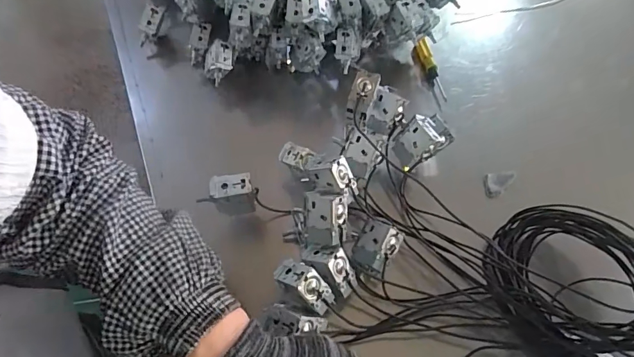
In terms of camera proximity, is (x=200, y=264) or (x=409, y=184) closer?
(x=200, y=264)

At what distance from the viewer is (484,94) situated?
565 millimetres

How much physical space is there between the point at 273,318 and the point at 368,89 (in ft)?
0.77

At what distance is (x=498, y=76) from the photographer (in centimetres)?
58.3

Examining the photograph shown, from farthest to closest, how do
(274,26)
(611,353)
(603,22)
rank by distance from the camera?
(603,22)
(274,26)
(611,353)

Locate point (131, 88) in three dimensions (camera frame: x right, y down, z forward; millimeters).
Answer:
(-250, -121, 562)

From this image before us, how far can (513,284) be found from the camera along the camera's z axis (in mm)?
389

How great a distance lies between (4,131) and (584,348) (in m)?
0.46

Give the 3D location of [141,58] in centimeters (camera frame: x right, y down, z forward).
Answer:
(-24.7, -17.0, 58.8)

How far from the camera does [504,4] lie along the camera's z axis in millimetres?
663

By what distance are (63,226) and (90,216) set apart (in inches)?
0.69

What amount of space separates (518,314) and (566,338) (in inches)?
1.60

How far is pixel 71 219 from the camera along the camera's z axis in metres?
0.28

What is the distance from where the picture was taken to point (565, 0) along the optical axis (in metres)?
0.68

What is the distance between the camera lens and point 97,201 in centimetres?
29.5

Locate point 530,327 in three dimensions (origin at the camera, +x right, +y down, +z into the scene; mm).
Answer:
(193, 135, 377)

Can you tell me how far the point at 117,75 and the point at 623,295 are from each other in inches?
75.14

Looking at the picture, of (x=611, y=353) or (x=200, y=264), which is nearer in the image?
(x=200, y=264)

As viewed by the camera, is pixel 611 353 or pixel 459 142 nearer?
pixel 611 353

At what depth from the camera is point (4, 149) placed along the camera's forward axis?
0.776 ft

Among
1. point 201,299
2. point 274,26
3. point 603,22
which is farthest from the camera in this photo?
point 603,22

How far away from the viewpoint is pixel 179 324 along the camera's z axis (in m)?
0.27

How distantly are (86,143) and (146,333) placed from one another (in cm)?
14.2
